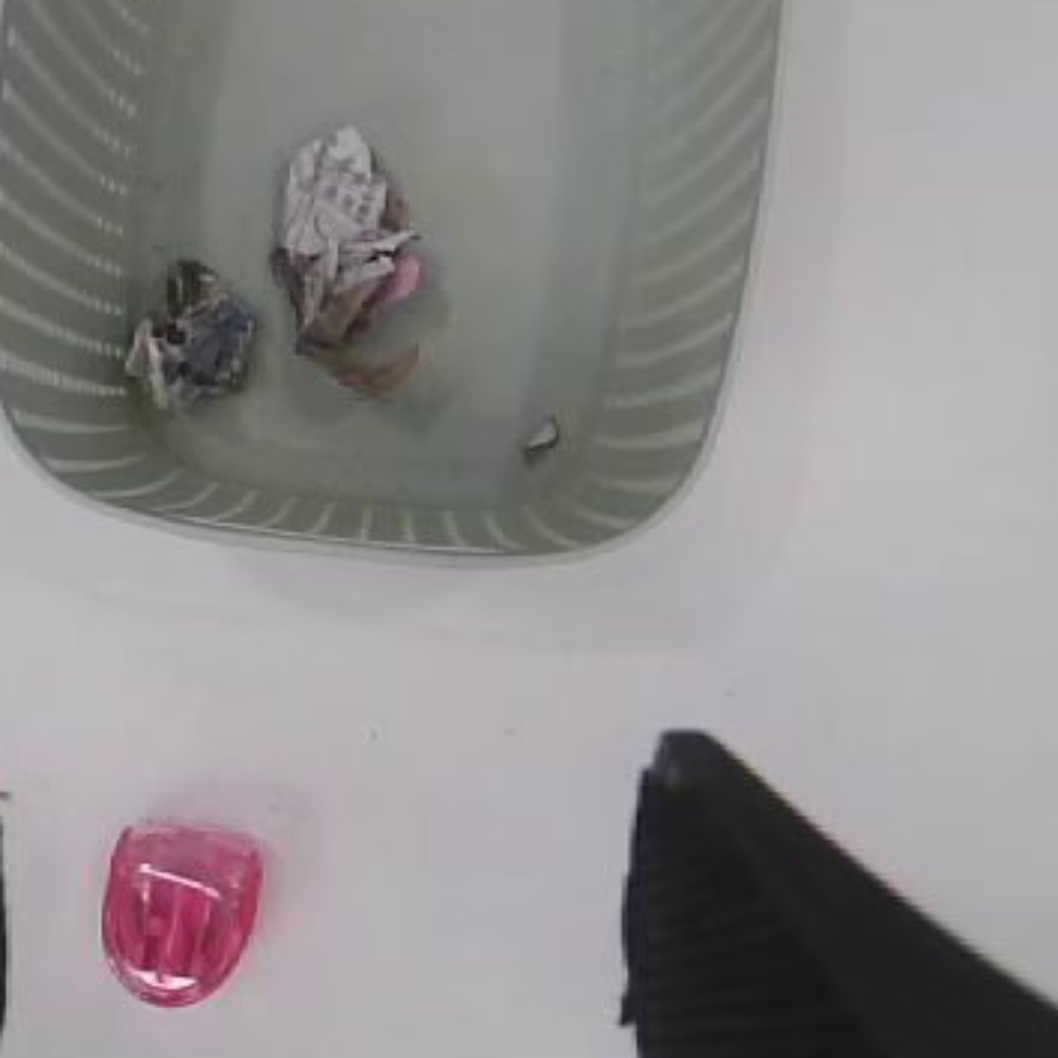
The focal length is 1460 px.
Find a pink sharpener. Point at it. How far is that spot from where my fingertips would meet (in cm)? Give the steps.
Where the fingertips would meet: at (307, 782), depth ≈ 12.1 cm
Pink sharpener: at (180, 910), depth ≈ 35.7 cm
Ahead = object depth − fingertip depth = 35.7 − 12.1 = 23.6 cm
Right of the fingertips ≈ -3.3 cm
Down from the fingertips ≈ 8.0 cm
Straight-line distance = √(ahead² + right² + down²) = √(23.6² + (-3.3)² + 8.0²) = 25.1 cm
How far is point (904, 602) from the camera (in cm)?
37.0
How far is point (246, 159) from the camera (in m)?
0.387
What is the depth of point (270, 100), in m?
0.389
